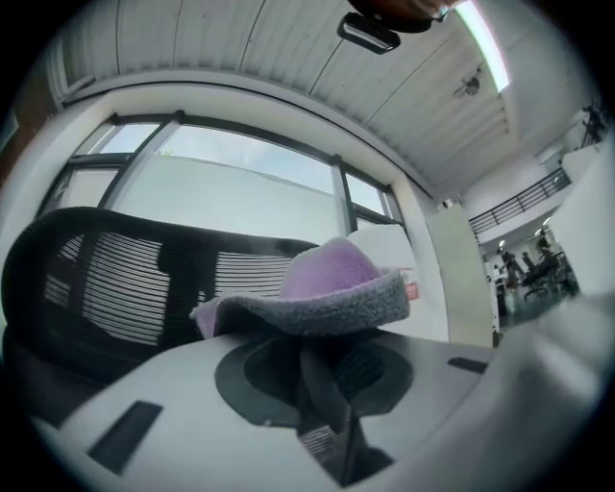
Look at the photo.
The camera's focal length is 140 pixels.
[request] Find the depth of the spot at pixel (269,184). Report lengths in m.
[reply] ~1.021 m
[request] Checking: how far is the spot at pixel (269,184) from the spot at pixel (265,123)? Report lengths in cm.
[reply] ~71.1 cm
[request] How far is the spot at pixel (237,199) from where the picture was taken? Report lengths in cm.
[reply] ~87.2 cm
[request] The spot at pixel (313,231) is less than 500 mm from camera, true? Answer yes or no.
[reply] no
